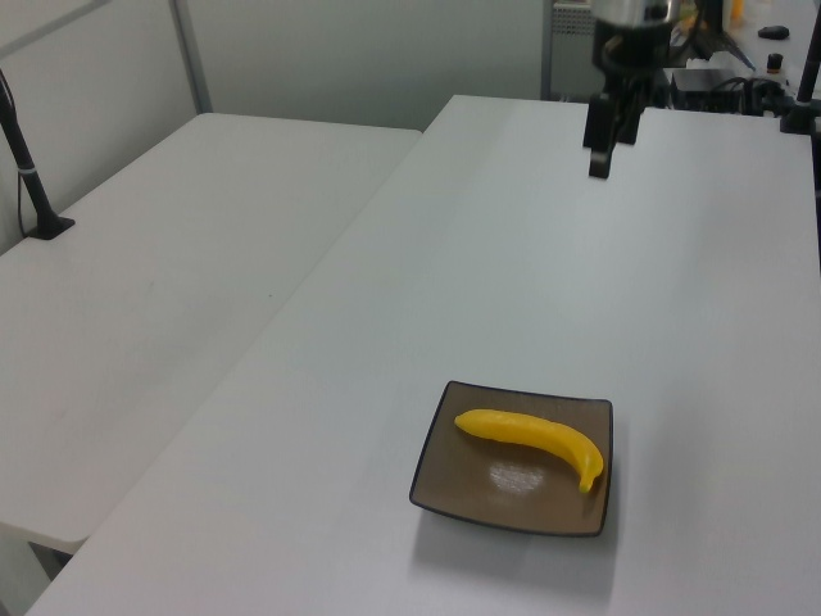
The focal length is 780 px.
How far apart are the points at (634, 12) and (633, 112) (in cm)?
16.7
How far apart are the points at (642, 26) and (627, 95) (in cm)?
7.7
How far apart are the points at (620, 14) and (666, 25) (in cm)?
6.6
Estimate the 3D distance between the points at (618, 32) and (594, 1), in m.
0.04
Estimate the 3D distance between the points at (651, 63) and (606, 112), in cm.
6.6
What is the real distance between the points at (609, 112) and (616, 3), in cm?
10.4
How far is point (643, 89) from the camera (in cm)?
84.8
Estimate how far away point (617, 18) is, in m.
0.77
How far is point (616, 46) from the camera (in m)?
0.79
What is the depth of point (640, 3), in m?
0.75
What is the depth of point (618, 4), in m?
0.76
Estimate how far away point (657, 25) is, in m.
0.78
